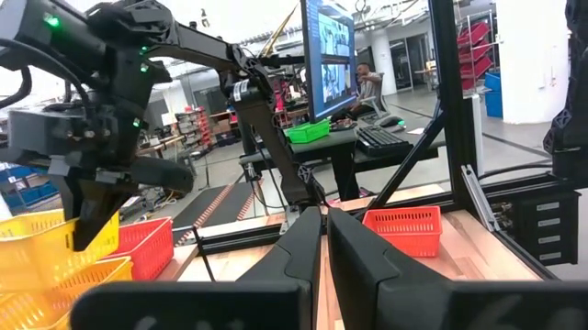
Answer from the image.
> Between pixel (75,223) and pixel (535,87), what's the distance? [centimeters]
447.7 centimeters.
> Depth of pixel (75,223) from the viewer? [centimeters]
29.1 centimeters.
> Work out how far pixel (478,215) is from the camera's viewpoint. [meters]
0.637 meters.
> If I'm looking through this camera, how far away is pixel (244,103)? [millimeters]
560 millimeters.
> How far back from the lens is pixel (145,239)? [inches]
15.7 inches.
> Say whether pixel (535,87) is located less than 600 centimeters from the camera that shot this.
Yep.
